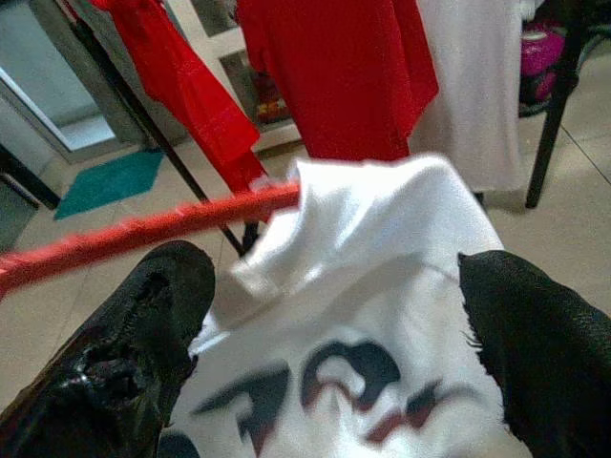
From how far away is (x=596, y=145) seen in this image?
99.8 cm

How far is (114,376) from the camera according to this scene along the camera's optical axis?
61 mm

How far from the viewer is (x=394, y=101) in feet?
1.913

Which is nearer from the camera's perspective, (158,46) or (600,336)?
(600,336)

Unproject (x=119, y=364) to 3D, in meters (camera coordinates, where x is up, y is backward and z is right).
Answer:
(-0.023, -0.062, -0.030)

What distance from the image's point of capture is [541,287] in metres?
0.075

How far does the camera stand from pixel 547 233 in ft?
2.945

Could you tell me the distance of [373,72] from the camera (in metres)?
0.590

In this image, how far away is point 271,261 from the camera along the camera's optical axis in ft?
0.425

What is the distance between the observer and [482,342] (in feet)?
0.302

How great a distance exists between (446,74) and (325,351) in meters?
0.593

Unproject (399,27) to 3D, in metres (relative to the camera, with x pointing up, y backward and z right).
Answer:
(0.275, -0.524, 0.131)

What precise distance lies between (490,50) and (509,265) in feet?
1.956

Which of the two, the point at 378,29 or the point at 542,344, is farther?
the point at 378,29

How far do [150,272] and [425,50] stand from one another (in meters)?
0.582

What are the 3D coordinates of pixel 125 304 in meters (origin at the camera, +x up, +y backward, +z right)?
(-0.015, -0.070, -0.033)

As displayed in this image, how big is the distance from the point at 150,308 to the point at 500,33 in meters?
0.628

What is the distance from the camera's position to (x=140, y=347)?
2.61 inches

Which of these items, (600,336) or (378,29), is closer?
(600,336)

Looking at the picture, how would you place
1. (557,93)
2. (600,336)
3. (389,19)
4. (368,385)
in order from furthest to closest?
(557,93)
(389,19)
(368,385)
(600,336)

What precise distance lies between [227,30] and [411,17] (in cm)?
78.7

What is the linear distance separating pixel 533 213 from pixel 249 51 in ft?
2.528

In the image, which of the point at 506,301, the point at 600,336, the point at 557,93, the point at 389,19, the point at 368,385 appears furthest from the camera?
the point at 557,93
